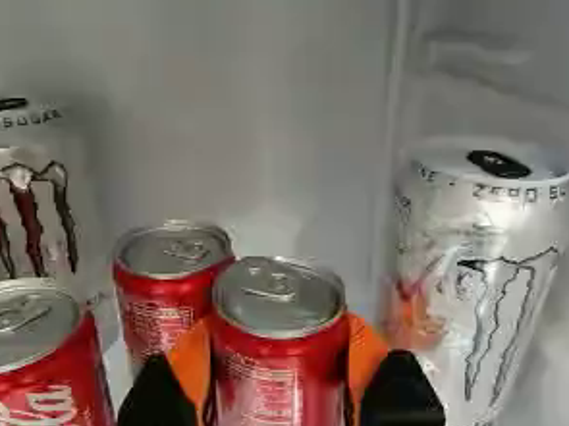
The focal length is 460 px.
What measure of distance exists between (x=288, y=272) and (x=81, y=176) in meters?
0.137

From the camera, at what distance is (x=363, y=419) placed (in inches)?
5.12

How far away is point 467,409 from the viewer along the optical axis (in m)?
0.185

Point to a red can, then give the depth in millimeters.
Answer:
(276,425), 173 millimeters

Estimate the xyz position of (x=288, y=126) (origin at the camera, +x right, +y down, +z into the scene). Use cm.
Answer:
(0.3, -6.0, 33.3)

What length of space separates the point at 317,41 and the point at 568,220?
20.9 centimetres

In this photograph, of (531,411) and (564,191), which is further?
(531,411)

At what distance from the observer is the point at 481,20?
24.4 centimetres

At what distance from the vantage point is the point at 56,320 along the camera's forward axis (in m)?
0.162

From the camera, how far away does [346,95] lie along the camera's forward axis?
0.335 metres

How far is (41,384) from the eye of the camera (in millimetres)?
148

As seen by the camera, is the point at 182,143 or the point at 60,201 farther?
the point at 182,143

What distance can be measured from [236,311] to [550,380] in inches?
5.67

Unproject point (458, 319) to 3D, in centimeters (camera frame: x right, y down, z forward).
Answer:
(6.4, 4.0, 16.9)

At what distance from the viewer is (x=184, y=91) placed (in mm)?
311

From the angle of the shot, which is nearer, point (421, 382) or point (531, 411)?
point (421, 382)

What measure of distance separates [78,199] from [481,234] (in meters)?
0.199

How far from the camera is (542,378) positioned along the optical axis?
7.99 inches
